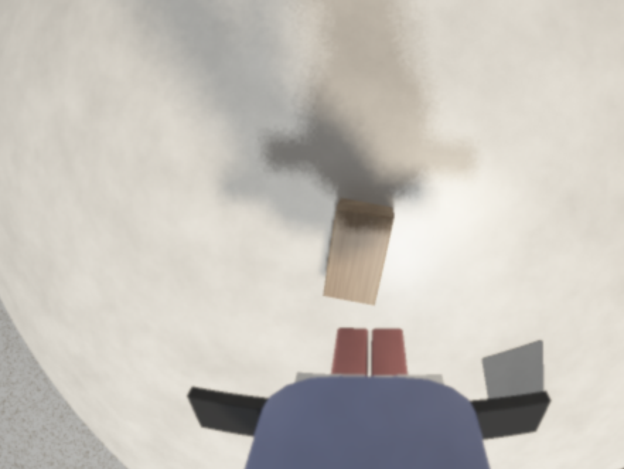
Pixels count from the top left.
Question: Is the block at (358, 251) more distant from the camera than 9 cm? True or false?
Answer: True

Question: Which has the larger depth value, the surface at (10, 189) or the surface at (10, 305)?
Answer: The surface at (10, 305)

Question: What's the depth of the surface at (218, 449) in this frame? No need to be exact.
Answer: 37 cm

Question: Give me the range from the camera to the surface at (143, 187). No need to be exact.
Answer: 25 cm

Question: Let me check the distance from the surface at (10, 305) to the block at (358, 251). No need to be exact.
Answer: 51 cm

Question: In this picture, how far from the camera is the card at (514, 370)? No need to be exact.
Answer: 25 cm

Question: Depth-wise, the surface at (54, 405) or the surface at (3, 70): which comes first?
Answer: The surface at (3, 70)

